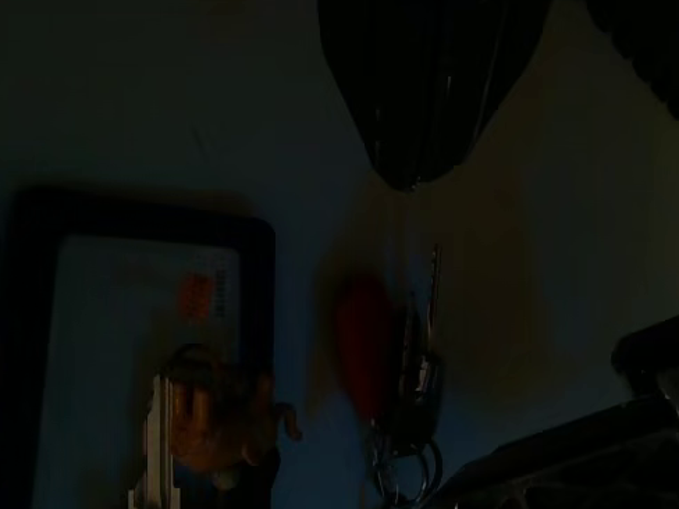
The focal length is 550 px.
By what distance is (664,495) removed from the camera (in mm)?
117

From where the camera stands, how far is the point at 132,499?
0.448 ft

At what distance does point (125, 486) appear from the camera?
141 mm

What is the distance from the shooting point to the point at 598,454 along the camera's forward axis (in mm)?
124

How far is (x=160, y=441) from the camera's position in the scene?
13.8 centimetres

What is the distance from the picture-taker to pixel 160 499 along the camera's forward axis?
132 mm

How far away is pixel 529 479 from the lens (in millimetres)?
125

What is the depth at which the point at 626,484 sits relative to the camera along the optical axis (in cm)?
11.9
